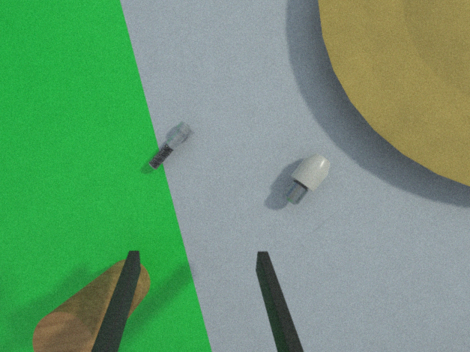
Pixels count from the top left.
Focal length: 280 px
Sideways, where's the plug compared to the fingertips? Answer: From here, 67 mm right.
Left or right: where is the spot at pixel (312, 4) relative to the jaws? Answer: Hmm, right.
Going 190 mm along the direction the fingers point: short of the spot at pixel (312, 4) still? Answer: No
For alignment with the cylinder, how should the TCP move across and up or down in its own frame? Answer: Adjust 57 mm left and 19 mm down.
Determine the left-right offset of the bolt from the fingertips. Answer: I'd say 19 mm left.
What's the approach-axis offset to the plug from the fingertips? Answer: I'd say 38 mm.
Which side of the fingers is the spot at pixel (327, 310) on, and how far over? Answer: 88 mm right or so.
